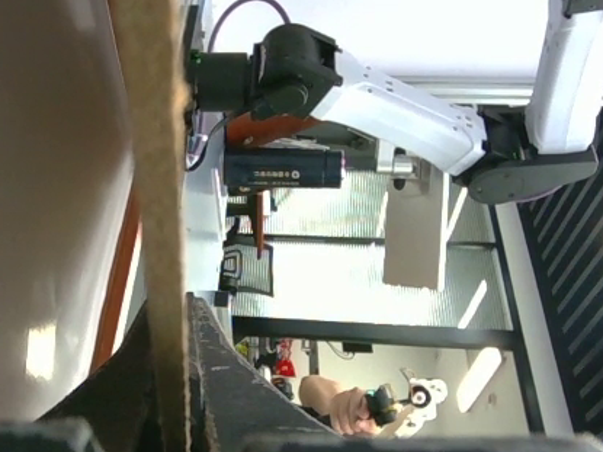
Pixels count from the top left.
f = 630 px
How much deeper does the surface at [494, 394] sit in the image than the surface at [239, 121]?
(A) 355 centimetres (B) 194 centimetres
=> A
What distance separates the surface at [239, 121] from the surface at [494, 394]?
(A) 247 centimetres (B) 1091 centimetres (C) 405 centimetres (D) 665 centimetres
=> C
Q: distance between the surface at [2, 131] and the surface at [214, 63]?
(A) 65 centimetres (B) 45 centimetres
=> B
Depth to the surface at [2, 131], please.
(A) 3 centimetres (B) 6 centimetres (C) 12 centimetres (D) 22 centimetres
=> D
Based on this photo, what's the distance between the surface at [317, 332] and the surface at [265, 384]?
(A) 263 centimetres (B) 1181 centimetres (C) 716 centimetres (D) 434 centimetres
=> D
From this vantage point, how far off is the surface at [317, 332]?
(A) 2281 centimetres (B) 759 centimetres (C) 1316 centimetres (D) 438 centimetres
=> D
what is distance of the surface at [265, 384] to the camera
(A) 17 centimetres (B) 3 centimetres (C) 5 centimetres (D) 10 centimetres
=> D
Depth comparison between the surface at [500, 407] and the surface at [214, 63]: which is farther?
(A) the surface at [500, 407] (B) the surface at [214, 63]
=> A
